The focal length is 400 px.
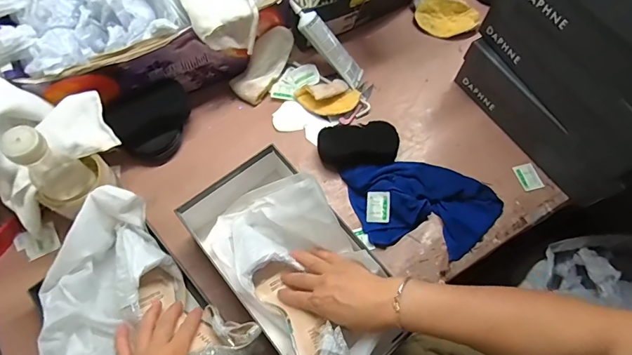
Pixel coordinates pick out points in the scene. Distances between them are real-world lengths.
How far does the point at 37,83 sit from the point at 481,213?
0.637 m

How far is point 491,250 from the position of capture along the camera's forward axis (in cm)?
58.6

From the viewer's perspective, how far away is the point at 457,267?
22.67 inches

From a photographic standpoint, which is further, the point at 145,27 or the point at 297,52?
the point at 297,52

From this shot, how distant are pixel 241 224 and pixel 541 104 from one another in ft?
1.518

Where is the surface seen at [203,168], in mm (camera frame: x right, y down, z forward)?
(-182, -15, 647)

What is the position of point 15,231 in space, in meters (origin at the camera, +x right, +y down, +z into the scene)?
(-0.431, 0.078, 0.570)

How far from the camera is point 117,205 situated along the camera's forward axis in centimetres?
51.3

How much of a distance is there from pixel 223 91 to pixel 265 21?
0.455 feet

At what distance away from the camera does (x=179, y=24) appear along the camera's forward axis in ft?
1.804

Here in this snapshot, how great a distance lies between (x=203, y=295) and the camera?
21.50 inches

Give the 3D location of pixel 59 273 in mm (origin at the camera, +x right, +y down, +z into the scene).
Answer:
(-316, 118, 491)

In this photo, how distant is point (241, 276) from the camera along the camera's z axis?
51.2 cm

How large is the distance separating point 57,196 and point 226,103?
285 millimetres

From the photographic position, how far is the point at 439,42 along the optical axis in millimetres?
739

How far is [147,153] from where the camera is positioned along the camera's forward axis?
615 millimetres

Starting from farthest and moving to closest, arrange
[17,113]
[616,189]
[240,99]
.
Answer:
[240,99] > [616,189] > [17,113]

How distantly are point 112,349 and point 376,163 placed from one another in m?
0.435

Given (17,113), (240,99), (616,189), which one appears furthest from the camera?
(240,99)

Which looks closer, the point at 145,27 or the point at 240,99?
the point at 145,27

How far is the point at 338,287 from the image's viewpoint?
0.457 m

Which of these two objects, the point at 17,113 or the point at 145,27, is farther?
the point at 145,27

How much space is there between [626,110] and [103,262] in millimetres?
677
